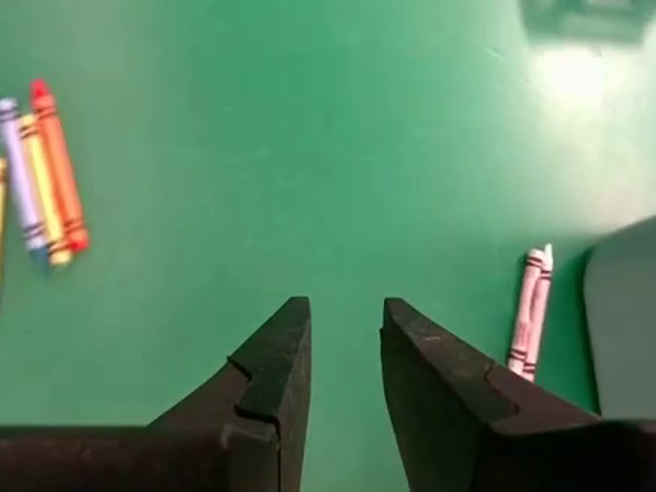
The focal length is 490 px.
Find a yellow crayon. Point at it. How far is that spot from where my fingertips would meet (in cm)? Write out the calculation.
Where the fingertips would meet: at (354, 327), depth ~ 10.9 cm
Yellow crayon: at (58, 246), depth ~ 24.0 cm
Forward = object depth - fingertip depth = 24.0 - 10.9 = 13.1 cm
Right of the fingertips ~ -13.2 cm
Down from the fingertips ~ -1.7 cm
Total distance = sqrt(forward**2 + right**2 + down**2) = sqrt(13.1**2 + (-13.2)**2 + (-1.7)**2) = 18.7 cm
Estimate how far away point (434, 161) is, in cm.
31.4
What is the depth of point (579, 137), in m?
0.351
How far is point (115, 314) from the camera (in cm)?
24.9
